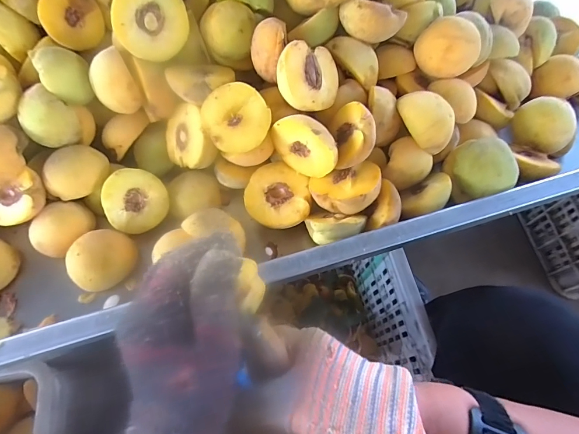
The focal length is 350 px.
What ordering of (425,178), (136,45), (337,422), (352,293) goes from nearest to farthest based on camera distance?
(337,422) → (136,45) → (425,178) → (352,293)

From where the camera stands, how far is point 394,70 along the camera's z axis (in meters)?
0.423

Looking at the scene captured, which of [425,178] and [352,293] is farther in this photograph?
[352,293]

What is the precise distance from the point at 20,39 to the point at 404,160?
1.434 ft

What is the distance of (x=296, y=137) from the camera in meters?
0.351

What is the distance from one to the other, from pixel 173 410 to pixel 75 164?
292 millimetres

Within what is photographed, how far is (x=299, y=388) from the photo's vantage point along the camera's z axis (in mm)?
223

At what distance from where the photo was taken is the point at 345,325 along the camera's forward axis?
707 millimetres

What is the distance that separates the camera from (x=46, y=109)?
0.357 meters

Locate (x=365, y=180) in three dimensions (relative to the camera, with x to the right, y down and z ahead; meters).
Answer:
(0.076, -0.037, 0.358)

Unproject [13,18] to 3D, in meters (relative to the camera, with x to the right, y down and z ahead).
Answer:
(-0.297, -0.214, 0.382)

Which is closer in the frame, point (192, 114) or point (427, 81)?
point (192, 114)

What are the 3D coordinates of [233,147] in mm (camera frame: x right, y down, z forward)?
(-57, -70, 360)

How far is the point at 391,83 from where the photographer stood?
442 mm

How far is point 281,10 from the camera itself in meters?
0.410

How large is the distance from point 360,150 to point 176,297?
22.4cm

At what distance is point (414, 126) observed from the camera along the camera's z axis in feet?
1.183

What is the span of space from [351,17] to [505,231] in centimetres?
66.8

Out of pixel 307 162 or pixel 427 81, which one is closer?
pixel 307 162

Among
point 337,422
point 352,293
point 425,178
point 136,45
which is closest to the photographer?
point 337,422

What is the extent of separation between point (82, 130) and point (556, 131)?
54.1cm

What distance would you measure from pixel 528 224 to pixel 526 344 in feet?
1.941

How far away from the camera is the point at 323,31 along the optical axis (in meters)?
0.387
